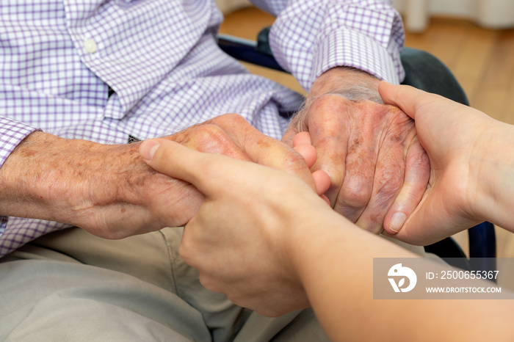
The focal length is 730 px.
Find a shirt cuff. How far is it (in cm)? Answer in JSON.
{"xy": [355, 56], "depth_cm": 64.4}
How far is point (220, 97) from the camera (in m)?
0.684
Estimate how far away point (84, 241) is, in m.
0.575
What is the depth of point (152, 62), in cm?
65.5
